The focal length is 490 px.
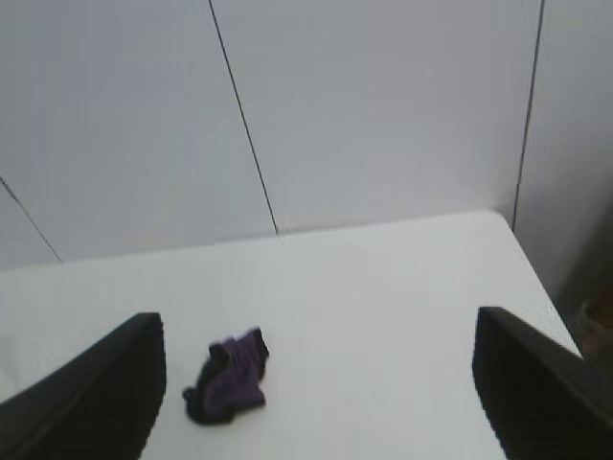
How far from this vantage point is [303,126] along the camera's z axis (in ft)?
2.08

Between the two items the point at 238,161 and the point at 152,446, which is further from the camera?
the point at 238,161

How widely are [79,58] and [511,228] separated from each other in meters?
0.63

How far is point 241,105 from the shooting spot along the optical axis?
2.025 feet

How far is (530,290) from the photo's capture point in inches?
24.00

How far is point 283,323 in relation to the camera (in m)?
0.64

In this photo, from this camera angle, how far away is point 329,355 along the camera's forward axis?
0.58m

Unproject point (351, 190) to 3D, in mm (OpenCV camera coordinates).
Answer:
(60, -41, 693)

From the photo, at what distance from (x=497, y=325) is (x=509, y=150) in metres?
0.59

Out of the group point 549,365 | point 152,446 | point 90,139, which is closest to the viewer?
point 549,365

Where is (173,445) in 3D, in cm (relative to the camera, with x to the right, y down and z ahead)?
(-14.2, 23.7, 51.8)

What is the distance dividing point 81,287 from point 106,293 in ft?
0.18

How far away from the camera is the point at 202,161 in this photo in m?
0.67

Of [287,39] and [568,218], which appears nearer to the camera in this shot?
[287,39]

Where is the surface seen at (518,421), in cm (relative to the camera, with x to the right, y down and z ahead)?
(4.2, 4.1, 10.0)

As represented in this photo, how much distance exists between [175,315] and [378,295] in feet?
0.92

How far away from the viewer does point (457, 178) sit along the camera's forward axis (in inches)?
26.65

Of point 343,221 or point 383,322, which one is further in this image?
point 343,221

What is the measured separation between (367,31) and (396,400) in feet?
1.32

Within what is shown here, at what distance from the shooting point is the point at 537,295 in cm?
60.1

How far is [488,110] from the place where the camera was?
61.2 cm

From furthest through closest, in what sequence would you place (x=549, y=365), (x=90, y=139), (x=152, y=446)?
(x=90, y=139), (x=152, y=446), (x=549, y=365)

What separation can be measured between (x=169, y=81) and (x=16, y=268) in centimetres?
45.8
